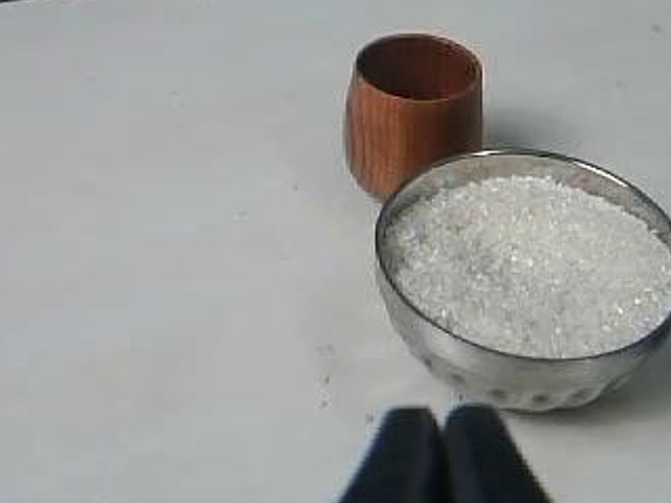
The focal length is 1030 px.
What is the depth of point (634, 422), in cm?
47.0
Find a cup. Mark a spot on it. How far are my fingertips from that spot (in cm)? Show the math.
Where the fingertips would meet: pixel (442, 486), depth ≈ 12.0 cm
Cup: pixel (435, 70), depth ≈ 57.1 cm
Ahead = object depth - fingertip depth = 57.1 - 12.0 = 45.1 cm
Right of the fingertips ≈ 0.2 cm
Down from the fingertips ≈ -11.0 cm
Total distance = √(ahead² + right² + down²) = √(45.1² + 0.2² + (-11.0)²) = 46.4 cm
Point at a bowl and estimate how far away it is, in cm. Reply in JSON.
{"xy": [495, 378], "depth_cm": 41.7}
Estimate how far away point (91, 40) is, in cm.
67.9
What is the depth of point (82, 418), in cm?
44.9
